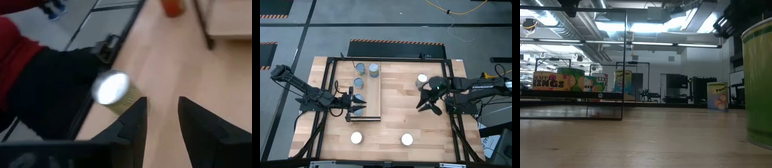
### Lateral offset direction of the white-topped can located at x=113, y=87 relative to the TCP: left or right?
left

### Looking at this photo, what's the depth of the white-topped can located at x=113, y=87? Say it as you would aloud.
twenty-eight centimetres

